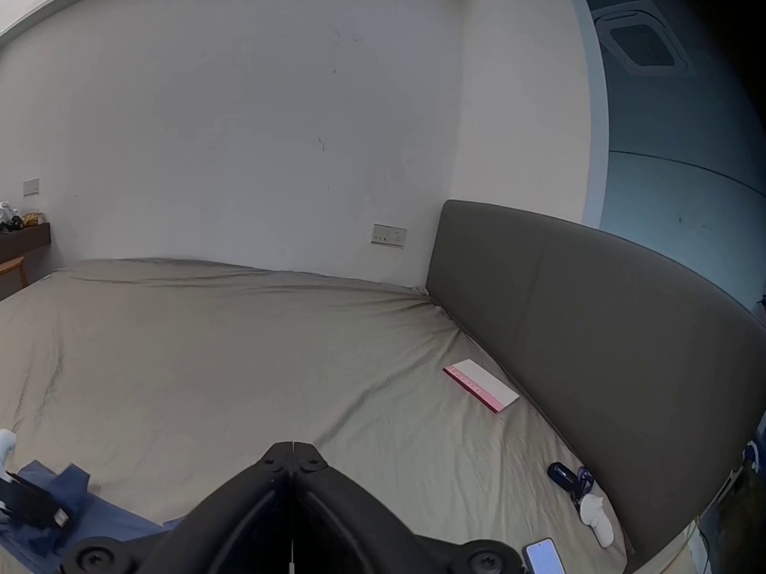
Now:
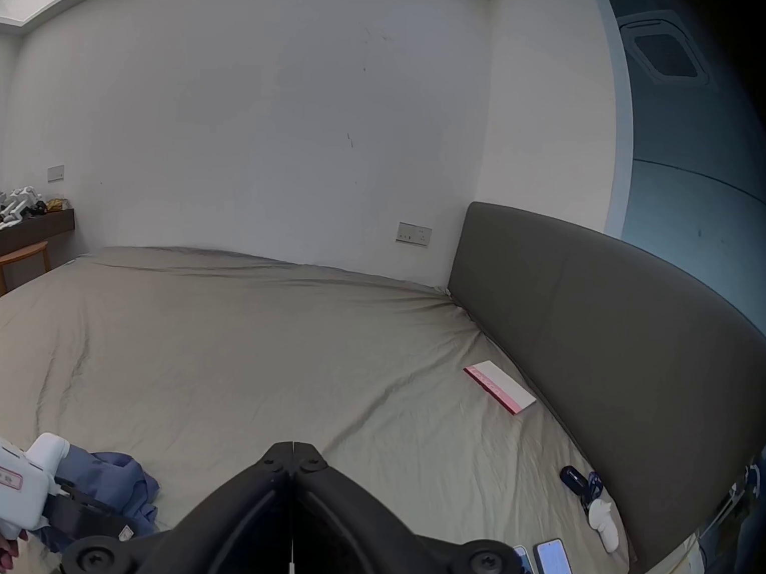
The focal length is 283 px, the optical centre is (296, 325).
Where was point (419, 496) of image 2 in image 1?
[399, 503]
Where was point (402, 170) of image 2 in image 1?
[375, 172]
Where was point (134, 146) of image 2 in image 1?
[107, 157]
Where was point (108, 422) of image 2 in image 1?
[82, 438]
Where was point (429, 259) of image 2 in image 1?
[406, 260]
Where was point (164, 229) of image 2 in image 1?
[139, 241]
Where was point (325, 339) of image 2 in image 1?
[299, 345]
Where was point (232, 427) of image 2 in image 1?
[204, 440]
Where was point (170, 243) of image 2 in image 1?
[146, 254]
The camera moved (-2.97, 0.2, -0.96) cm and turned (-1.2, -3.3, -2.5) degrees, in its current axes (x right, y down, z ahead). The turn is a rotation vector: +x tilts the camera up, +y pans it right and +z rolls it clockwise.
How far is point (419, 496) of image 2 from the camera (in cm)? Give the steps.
Same point in image 1: (399, 503)
Lens distortion: too large to triangulate
Depth by eye ≈ 38.6 cm
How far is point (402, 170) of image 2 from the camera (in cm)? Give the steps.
Same point in image 1: (375, 172)
Lens distortion: too large to triangulate
Depth by eye ≈ 117.2 cm
